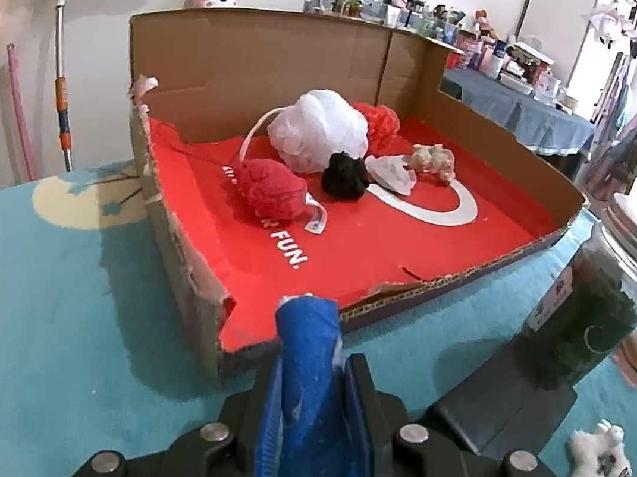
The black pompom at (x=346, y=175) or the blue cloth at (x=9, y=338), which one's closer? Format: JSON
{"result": "blue cloth"}
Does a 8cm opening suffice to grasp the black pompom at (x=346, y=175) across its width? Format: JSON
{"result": true}
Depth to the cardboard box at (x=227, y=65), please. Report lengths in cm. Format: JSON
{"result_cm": 29.9}
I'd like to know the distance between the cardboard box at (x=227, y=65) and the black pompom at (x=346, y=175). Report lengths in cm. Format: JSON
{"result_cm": 16.1}
